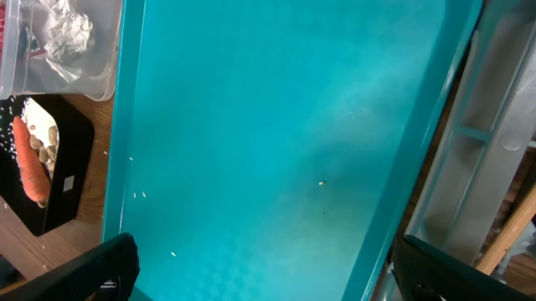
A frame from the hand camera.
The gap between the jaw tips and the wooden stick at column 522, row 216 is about 12.7 centimetres.
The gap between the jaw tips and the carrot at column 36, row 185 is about 43.5 centimetres.
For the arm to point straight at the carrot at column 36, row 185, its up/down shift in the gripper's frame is 13.4 centimetres down.
